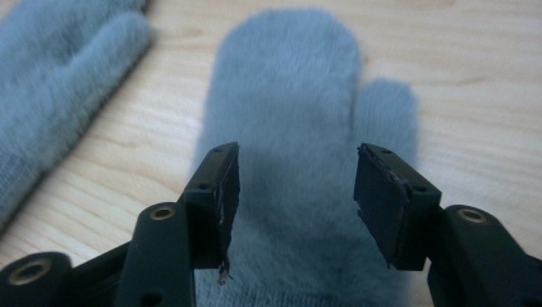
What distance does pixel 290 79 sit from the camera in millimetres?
134

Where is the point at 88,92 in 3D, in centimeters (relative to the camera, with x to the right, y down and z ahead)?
(-10.8, -3.6, 16.4)

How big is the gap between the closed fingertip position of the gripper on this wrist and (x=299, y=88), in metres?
0.04

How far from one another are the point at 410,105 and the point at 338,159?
0.07 meters

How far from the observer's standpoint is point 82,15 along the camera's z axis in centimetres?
17.7

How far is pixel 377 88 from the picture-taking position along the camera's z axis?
13.2 centimetres

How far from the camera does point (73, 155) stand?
0.17 m

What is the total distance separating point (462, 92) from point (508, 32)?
0.06 meters

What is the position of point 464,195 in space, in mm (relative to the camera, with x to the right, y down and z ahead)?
(96, 21, 136)

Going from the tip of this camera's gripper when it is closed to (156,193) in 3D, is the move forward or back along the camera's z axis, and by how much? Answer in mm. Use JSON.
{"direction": "forward", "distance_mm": 40}

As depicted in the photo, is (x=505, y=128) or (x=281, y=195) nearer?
(x=281, y=195)

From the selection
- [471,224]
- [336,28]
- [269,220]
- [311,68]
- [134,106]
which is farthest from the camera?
[134,106]

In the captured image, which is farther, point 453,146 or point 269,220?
point 453,146

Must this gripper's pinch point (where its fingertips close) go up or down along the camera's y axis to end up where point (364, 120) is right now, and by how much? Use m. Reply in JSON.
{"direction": "up", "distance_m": 0.020}

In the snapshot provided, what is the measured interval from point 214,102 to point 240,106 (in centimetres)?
2.4

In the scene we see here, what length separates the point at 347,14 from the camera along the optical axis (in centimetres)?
19.3

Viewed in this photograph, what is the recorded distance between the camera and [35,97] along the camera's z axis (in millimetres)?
156

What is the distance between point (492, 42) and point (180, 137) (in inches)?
7.90

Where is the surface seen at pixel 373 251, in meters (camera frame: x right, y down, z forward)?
(0.035, 0.033, 0.093)

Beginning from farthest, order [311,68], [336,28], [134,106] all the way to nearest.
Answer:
[134,106], [336,28], [311,68]

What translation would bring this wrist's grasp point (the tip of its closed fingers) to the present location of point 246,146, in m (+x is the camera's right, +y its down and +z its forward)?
(-0.019, -0.009, 0.008)

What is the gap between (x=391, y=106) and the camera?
12.7cm

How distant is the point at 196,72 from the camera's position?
0.18m

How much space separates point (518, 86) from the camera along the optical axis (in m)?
0.16

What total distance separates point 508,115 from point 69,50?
258mm

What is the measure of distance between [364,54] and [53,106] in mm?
186

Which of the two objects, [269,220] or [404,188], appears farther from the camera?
[269,220]
